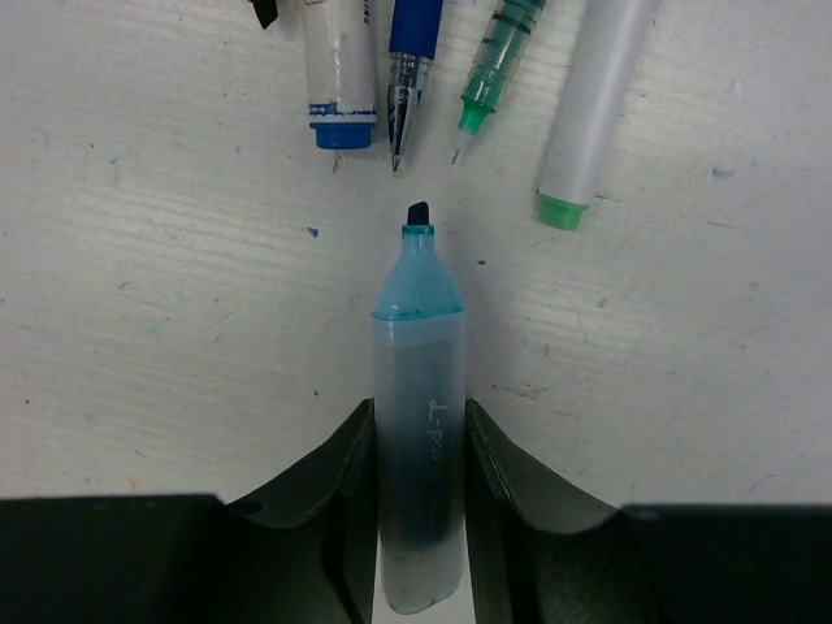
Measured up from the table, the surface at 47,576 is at 10.8 centimeters.
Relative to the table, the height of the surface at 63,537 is 10.7 centimeters.
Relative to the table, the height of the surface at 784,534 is 10.5 centimeters.
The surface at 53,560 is 10.8 centimeters above the table.
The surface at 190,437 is 0.0 centimeters above the table.
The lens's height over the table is 13.2 centimeters.
